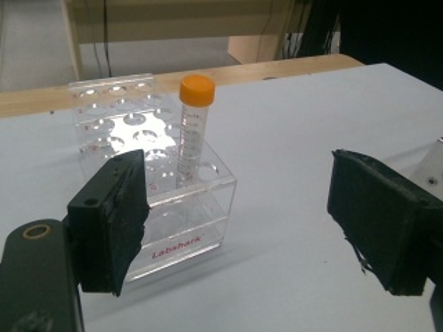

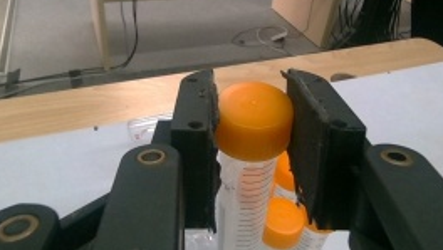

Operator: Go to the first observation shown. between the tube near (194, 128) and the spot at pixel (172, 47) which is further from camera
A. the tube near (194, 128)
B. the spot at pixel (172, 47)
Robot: B
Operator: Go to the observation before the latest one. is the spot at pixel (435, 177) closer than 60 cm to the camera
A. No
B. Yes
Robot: B
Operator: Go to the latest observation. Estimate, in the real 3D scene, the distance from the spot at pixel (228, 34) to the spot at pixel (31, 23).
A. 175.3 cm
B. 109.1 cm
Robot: B
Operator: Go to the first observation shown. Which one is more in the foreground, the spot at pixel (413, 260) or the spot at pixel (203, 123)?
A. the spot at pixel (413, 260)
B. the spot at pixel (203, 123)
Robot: A
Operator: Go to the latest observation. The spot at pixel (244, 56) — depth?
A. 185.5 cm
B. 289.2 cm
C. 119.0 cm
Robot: A
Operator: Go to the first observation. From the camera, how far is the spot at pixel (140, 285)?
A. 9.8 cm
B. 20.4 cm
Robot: B
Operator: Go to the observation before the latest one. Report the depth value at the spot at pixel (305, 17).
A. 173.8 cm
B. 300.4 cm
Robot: A
